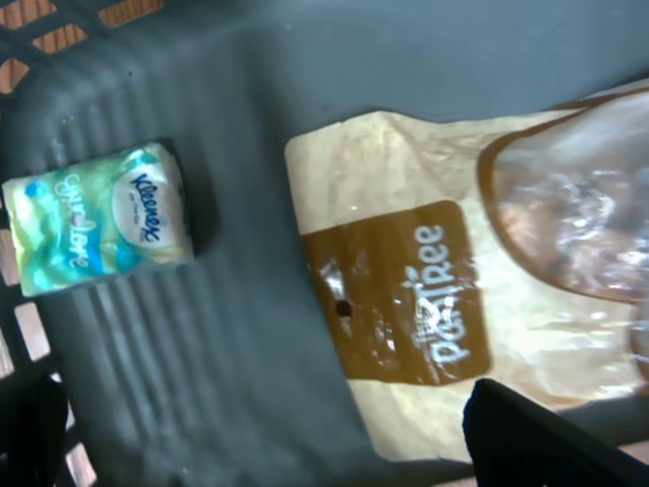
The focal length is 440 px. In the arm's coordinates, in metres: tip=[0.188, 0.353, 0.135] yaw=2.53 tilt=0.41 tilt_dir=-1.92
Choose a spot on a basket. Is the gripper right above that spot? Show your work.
Basket: pixel (70, 95)
Spot straight below the gripper: (285, 303)
Error right in the image ≈ -0.106 m
Error up in the image ≈ 0.098 m
Image right, in the arm's axes = (cos(yaw), sin(yaw)) = (cos(2.53), sin(2.53)) = (-0.819, 0.574)
Image up, in the arm's axes = (-sin(yaw), cos(yaw)) = (-0.574, -0.819)
Move = error right × image right + error up × image up = -0.106 × (-0.819, 0.574) + 0.098 × (-0.574, -0.819) = (0.031, -0.141) m
Goal = tip + move = (0.188, 0.353) + (0.031, -0.141) = (0.219, 0.212) m
Distance to move = √(0.031² + (-0.141)²) = 0.144 m
Lined up (within 0.02 m)? 0.144 ≥ 0.02, so no
